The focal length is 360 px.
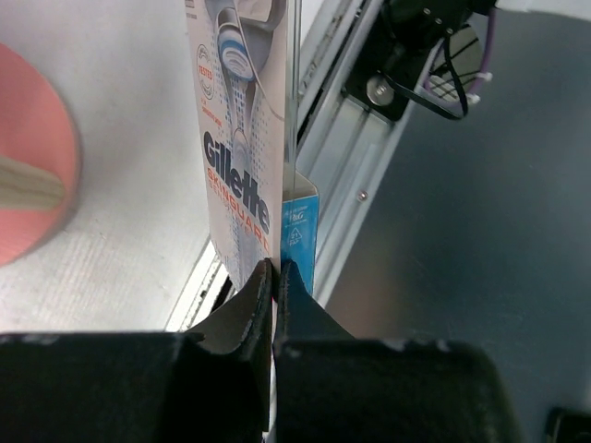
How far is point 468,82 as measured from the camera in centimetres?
39.1

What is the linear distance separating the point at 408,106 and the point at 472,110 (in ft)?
0.27

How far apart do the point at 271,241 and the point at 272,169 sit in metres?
0.03

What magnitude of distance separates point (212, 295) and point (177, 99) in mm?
175

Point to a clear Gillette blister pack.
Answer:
(245, 166)

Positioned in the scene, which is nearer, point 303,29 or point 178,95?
point 178,95

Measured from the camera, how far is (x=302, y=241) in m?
0.14

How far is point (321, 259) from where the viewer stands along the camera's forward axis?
0.36m

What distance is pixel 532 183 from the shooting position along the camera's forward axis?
42.8 centimetres

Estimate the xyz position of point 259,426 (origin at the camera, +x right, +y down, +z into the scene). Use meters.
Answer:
(-0.007, 0.041, 0.073)

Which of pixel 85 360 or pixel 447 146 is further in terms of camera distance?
pixel 447 146

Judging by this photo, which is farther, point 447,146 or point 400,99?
point 447,146

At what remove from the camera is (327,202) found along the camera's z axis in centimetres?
35.8

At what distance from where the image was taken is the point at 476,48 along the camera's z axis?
39.0 cm

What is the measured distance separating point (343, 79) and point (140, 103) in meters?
0.19

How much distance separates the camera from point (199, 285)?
1.060 feet

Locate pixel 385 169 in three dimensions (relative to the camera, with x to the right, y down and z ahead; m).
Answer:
(0.095, -0.058, 0.374)

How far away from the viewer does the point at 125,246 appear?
30.3cm
